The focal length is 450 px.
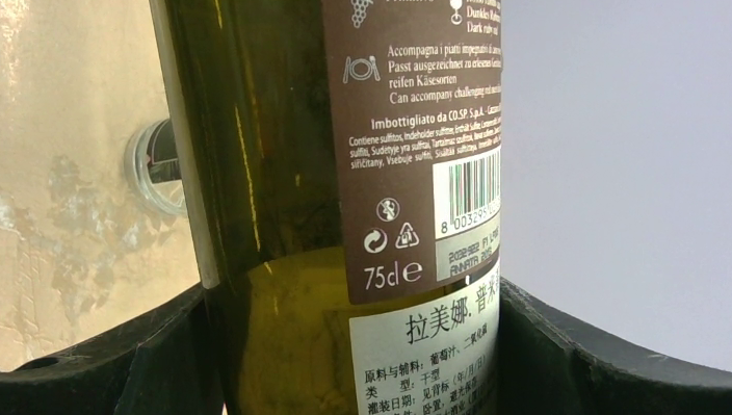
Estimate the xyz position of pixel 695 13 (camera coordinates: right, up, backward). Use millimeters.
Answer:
(394, 233, -544)

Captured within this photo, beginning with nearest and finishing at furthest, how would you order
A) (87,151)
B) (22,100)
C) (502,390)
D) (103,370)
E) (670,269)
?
(103,370), (502,390), (22,100), (87,151), (670,269)

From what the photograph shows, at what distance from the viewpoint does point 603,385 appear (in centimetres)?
6.8

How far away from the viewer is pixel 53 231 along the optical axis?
344mm

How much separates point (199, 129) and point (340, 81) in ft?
0.099

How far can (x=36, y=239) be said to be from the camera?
0.332 meters

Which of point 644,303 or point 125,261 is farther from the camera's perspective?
point 644,303

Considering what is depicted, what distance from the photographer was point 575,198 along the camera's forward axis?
2.099 feet

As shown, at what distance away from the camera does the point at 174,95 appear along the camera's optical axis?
8.9cm

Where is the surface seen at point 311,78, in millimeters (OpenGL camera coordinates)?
(-9, 21, -73)

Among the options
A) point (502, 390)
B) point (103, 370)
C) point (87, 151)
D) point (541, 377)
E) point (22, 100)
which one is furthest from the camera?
point (87, 151)

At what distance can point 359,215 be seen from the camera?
7.9 cm

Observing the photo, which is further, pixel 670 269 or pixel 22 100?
pixel 670 269

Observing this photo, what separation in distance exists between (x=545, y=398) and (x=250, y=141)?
0.075 m

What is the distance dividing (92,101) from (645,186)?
64.6 centimetres

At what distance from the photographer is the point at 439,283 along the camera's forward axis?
86 mm

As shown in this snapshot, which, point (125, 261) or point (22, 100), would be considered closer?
point (22, 100)

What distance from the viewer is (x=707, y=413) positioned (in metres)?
0.048

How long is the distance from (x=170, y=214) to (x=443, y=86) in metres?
0.418

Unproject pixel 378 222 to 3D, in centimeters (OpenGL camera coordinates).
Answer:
(0.2, -0.3, -7.9)

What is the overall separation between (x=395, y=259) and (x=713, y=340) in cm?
72.1

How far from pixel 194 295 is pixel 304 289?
4.4 cm

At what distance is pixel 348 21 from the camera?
71mm
